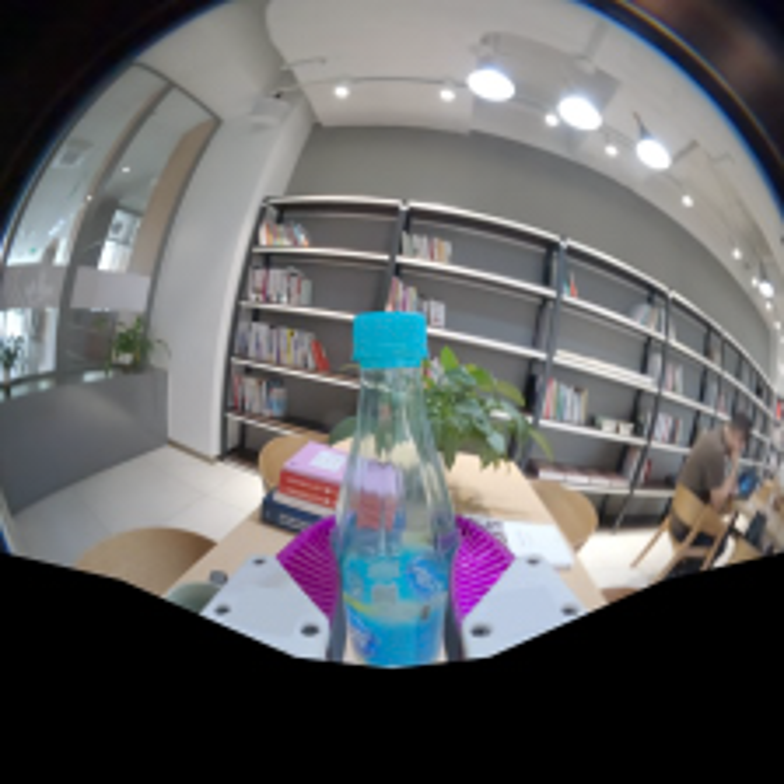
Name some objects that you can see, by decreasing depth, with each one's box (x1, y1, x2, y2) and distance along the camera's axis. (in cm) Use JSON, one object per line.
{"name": "bookshelf", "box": [220, 196, 774, 528], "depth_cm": 198.7}
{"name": "wooden chair", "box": [259, 434, 329, 490], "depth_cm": 89.1}
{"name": "wooden chair", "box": [532, 480, 598, 550], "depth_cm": 86.0}
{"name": "open white book", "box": [472, 514, 574, 570], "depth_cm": 53.6}
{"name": "red book", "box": [280, 469, 340, 500], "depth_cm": 48.5}
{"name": "dark blue book", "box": [259, 490, 322, 532], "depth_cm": 47.7}

